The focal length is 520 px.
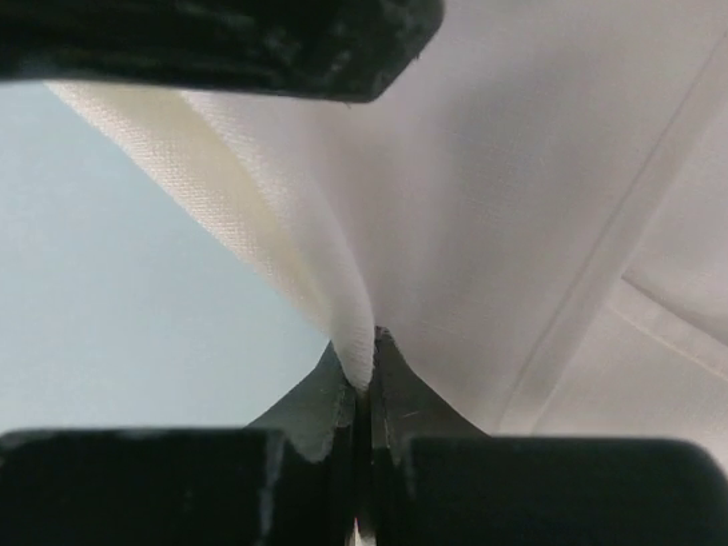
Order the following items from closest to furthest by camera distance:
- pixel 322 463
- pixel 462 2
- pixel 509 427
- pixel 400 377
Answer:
1. pixel 322 463
2. pixel 400 377
3. pixel 462 2
4. pixel 509 427

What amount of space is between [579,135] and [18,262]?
0.584ft

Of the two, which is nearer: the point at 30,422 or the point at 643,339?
the point at 643,339

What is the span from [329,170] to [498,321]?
7.2 cm

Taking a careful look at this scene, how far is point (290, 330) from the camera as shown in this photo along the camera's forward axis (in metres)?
0.171

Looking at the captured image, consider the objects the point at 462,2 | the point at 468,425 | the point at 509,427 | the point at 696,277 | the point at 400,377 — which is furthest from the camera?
the point at 509,427

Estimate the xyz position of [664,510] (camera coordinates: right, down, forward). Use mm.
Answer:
(17, 14, 30)

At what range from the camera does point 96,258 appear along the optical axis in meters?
0.165

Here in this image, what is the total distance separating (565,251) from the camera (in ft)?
0.513

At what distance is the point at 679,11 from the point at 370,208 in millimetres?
97

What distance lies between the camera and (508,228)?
155 mm

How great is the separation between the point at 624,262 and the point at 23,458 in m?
0.159

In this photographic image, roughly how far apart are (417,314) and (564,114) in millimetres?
73

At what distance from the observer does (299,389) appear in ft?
0.315

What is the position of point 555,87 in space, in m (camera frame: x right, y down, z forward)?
(0.052, -0.051, 0.141)

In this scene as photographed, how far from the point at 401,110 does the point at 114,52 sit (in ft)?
0.343

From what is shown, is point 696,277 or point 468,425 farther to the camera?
point 696,277

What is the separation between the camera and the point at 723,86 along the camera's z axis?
5.45 inches

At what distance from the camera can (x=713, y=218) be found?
0.148 metres

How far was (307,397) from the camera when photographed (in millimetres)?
92

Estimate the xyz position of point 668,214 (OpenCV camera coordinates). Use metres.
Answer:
(0.088, -0.017, 0.150)

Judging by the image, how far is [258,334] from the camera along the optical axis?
6.78 inches

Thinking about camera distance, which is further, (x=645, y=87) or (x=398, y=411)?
(x=645, y=87)
